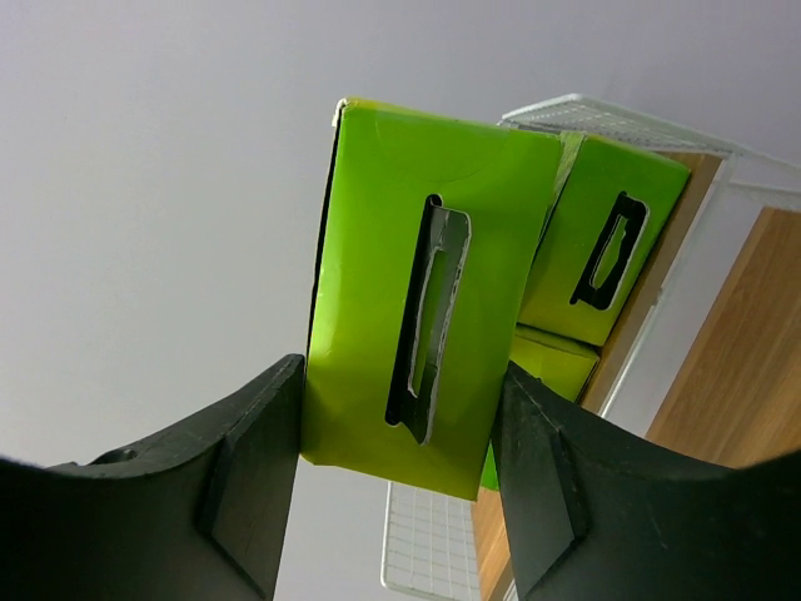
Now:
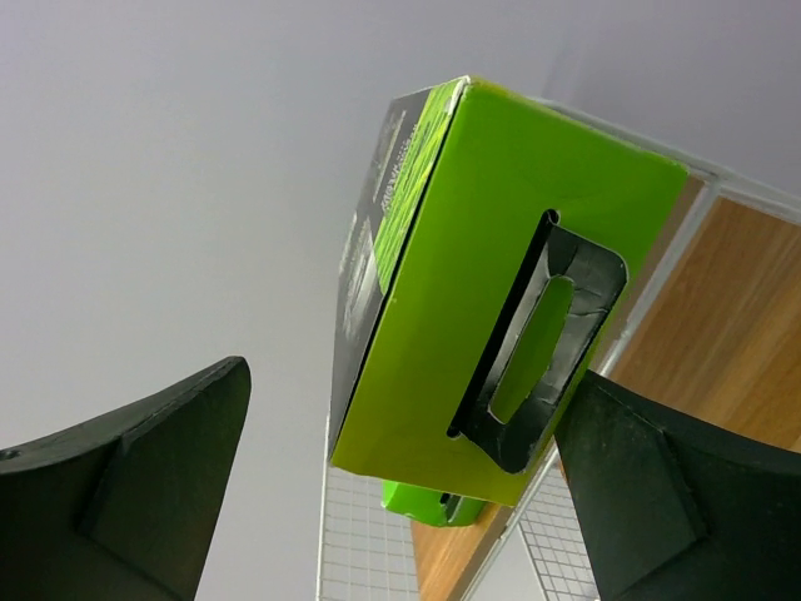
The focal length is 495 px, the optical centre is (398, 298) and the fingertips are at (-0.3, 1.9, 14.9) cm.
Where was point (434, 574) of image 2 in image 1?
[493, 551]
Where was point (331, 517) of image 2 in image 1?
[395, 513]
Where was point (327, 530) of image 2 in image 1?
[392, 517]
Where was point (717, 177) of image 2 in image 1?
[732, 153]
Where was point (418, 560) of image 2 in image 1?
[478, 545]
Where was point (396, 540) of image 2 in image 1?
[457, 528]
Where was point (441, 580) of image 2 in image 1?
[497, 557]
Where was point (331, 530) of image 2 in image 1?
[395, 517]
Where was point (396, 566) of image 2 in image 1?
[457, 550]
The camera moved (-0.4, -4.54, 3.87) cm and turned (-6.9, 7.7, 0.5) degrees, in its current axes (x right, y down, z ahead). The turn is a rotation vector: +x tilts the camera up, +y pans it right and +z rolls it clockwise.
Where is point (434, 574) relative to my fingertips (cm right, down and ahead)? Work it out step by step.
In image 1: (493, 551)
Lens distortion: small
Without the rotation = (493, 551) rotated by (6.9, -7.7, -0.5) degrees = (424, 476)
Parallax in y = 476 - 574 = -98 px
Pixels from centre = 476 - 298 = 178 px
Depth = (focal length * move down - pixels from centre * move ahead) / parallax = (495 * (-4.54) - 178 * 3.87) / (-98) = (-2247.3 - 688.86) / (-98) = -2936.16 / (-98) = 30.0 cm
Right of the camera: about 2.3 cm
Down from the camera: about 16.9 cm
Offset = (right, down, depth) - fingertips = (2.3, 16.9, 30.0) - (-0.3, 1.9, 14.9) = (2.6, 15.0, 15.1) cm
Between the fingers? no
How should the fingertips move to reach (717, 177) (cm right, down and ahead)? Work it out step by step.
In image 1: (732, 153)
Lens distortion: small
Without the rotation = (732, 153) rotated by (6.9, -7.7, -0.5) degrees = (653, 97)
Parallax in y = 97 - 177 = -80 px
Pixels from centre = 97 - 298 = -201 px
Depth = (focal length * move down - pixels from centre * move ahead) / parallax = (495 * (-4.54) - (-201) * 3.87) / (-80) = (-2247.3 - (-777.87)) / (-80) = -1469.43 / (-80) = 18.4 cm
Right of the camera: about 12.1 cm
Down from the camera: about -4.6 cm
Offset = (right, down, depth) - fingertips = (12.1, -4.6, 18.4) - (-0.3, 1.9, 14.9) = (12.4, -6.5, 3.5) cm
Between the fingers? no
